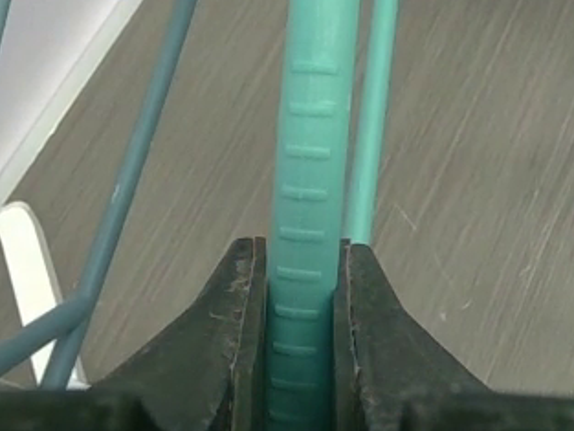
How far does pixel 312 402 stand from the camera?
116 millimetres

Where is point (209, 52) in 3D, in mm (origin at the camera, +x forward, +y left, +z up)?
(693, 67, 144)

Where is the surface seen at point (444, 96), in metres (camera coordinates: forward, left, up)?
(0.626, -0.126, 0.096)

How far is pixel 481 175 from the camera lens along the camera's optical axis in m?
0.594

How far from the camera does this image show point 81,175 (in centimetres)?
67.1

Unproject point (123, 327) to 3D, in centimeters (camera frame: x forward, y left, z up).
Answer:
(61.0, 12.3, -8.4)

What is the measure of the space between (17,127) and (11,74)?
0.049 metres

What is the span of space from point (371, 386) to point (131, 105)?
63.6 centimetres

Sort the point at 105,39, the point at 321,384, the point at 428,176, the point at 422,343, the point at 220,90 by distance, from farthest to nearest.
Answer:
the point at 105,39, the point at 220,90, the point at 428,176, the point at 321,384, the point at 422,343

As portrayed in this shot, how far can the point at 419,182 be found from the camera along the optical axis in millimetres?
602

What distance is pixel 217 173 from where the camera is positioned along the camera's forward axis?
0.644 metres

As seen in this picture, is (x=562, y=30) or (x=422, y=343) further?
(x=562, y=30)

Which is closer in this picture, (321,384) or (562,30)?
(321,384)

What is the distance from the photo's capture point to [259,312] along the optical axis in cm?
11.5

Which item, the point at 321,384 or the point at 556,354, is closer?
the point at 321,384

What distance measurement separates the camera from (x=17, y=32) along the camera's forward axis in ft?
2.165

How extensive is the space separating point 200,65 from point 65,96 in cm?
12.7

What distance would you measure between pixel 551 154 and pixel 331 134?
514 millimetres

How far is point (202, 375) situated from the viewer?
0.085 meters

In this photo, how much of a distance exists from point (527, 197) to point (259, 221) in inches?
7.97

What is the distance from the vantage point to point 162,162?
0.659 m

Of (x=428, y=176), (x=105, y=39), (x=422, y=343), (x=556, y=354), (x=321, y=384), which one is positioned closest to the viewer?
(x=422, y=343)

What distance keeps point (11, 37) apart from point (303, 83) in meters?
0.606
